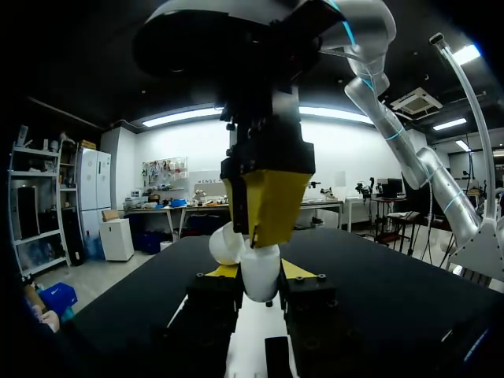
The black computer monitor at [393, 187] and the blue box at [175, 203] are 380.2 centimetres apart.
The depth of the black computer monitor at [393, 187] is 223.3 centimetres.
